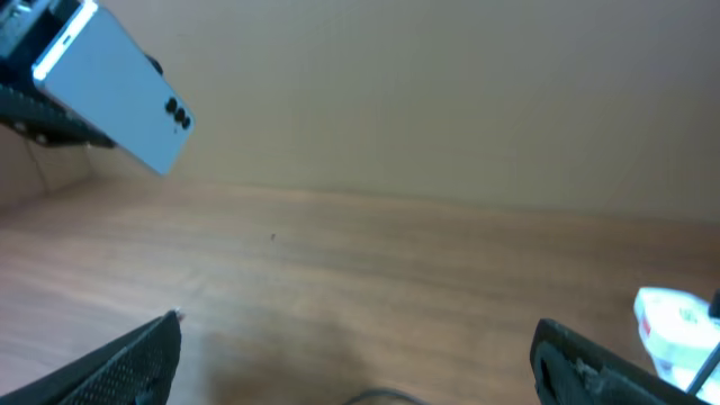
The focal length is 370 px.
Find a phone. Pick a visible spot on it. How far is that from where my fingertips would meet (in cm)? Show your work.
Where the fingertips would meet: pixel (355, 335), depth ≈ 9.5 cm
Phone: pixel (96, 73), depth ≈ 25.2 cm
Forward = object depth − fingertip depth = 25.2 − 9.5 = 15.7 cm
Right of the fingertips ≈ -18.1 cm
Down from the fingertips ≈ -12.4 cm
Total distance = √(forward² + right² + down²) = √(15.7² + (-18.1)² + (-12.4)²) = 27.0 cm
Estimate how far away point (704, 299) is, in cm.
38.1
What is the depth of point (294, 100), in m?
0.654
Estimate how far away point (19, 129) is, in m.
0.279
